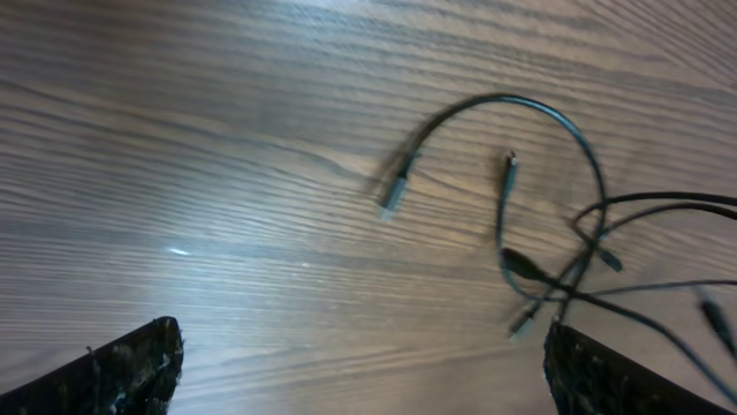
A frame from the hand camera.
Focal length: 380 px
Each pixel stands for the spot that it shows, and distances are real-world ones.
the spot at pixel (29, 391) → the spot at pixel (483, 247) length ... 28 cm
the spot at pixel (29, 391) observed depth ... 6 cm
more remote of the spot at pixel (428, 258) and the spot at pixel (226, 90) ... the spot at pixel (428, 258)
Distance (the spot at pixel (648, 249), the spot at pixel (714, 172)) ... 9 cm
